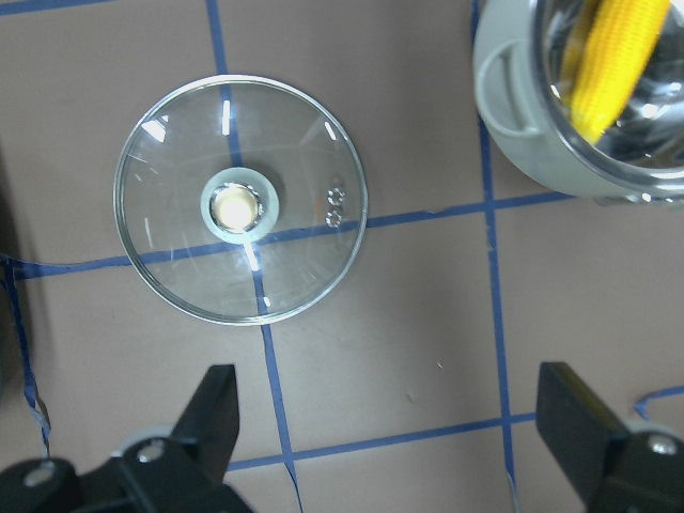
Sideways adjustment for the corn at (627, 26)? Give it in meters.

right by 0.205 meters

how far forward along the gripper's axis is the corn at (627, 26) relative to the finger tips
Give it in meters.

approximately 0.286 meters

